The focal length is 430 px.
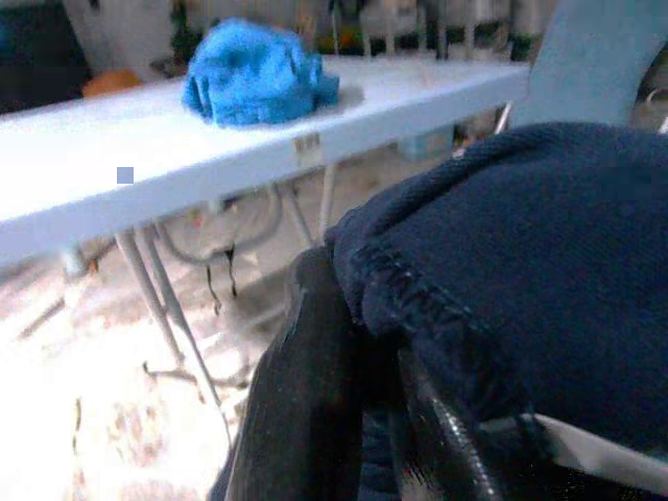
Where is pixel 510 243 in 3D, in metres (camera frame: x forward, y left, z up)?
(0.061, -0.026, 0.001)

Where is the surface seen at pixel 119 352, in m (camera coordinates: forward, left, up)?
(1.152, 0.595, -0.276)

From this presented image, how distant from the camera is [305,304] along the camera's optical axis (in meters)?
0.067

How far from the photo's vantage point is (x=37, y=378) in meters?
1.095

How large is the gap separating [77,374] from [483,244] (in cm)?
129.0

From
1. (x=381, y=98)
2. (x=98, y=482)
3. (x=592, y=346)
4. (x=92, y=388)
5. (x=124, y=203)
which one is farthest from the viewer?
(x=92, y=388)

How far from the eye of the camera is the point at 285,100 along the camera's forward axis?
0.466 meters

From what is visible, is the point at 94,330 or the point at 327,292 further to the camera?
the point at 94,330

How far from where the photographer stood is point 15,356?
1168 mm

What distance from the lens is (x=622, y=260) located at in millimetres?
59

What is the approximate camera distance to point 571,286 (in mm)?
58

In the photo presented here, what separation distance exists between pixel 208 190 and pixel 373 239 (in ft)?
1.242

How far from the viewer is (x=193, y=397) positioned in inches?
39.96

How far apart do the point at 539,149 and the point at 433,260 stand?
0.090 ft

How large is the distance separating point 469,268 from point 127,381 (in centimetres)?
119.2

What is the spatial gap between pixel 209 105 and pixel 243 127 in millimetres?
64

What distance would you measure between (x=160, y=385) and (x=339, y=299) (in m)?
1.123

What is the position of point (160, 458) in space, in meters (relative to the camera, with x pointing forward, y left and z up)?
(0.893, 0.375, -0.442)

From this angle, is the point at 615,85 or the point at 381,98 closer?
the point at 381,98

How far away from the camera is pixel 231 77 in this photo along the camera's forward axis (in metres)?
0.486

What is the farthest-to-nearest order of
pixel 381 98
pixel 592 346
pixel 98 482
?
pixel 98 482, pixel 381 98, pixel 592 346

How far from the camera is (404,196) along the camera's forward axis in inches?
2.72
